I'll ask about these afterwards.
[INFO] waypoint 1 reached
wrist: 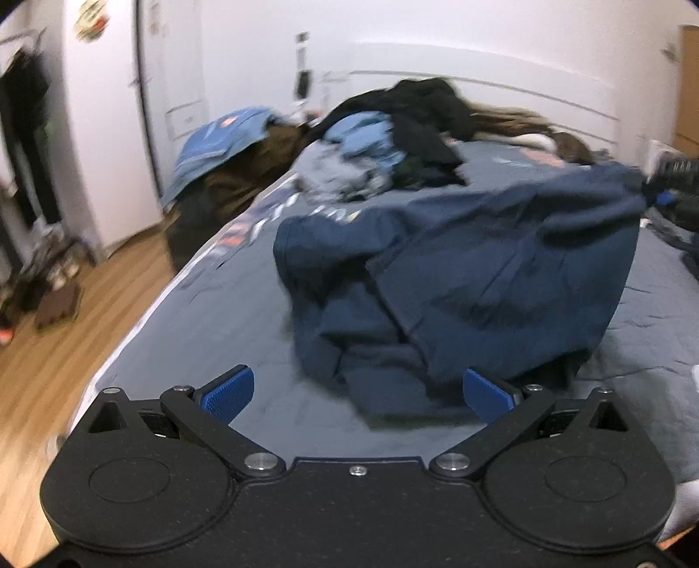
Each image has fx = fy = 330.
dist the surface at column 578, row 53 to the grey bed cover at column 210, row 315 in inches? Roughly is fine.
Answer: 90 inches
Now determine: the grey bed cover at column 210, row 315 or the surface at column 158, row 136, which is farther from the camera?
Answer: the surface at column 158, row 136
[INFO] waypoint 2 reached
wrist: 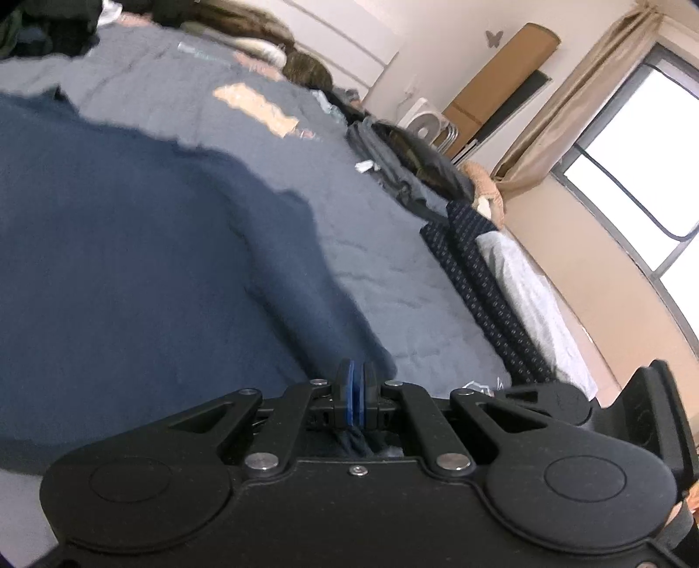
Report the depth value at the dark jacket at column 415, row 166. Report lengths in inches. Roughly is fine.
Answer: 28 inches
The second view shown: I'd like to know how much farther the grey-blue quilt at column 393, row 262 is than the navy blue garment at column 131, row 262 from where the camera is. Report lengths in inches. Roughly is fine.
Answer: 11 inches
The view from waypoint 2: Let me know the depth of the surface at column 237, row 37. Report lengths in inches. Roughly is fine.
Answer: 36 inches
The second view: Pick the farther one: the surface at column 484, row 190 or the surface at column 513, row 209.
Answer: the surface at column 513, row 209
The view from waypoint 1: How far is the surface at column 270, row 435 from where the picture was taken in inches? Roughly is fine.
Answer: 12 inches
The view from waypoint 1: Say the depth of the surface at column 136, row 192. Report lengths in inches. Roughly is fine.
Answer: 57 inches
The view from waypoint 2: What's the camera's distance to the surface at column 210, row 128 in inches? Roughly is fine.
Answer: 15 inches
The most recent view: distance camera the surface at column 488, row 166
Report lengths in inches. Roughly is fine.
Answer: 65 inches
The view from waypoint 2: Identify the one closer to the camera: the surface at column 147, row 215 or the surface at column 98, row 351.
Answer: the surface at column 98, row 351
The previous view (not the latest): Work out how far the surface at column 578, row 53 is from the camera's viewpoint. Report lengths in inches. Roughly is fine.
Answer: 49 inches
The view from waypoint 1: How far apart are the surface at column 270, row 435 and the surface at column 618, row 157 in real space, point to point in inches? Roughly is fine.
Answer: 95 inches
